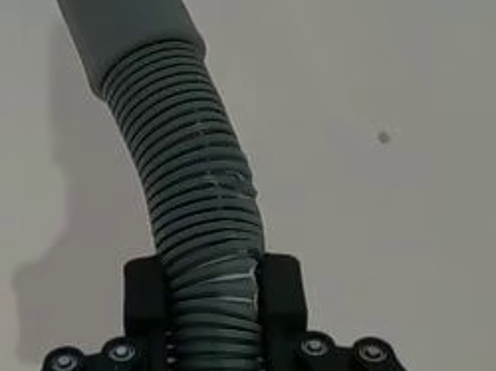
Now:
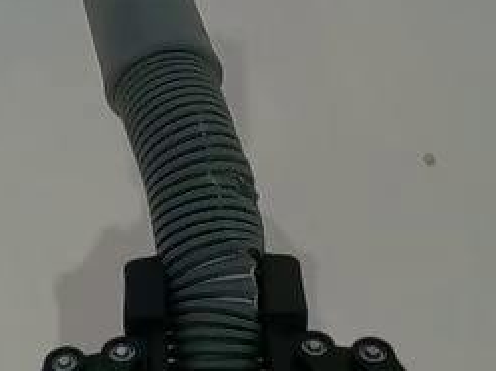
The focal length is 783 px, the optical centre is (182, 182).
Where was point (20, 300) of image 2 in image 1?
out of view
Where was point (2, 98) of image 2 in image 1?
out of view
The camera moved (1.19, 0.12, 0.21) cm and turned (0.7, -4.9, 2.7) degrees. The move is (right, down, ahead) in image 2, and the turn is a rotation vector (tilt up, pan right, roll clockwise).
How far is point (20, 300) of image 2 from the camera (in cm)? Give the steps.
Same point in image 1: out of view, so can't triangulate
Depth ≈ 26.3 cm
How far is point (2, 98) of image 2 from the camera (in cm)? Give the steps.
Same point in image 1: out of view, so can't triangulate
Depth ≈ 29.0 cm
